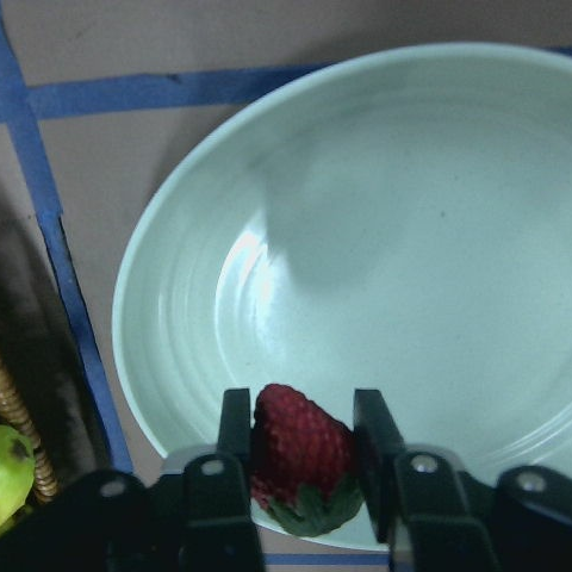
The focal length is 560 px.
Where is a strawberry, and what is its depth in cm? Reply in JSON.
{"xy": [304, 482], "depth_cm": 13.7}
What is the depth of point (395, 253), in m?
0.182
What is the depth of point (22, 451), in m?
0.176
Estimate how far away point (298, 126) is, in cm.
15.0
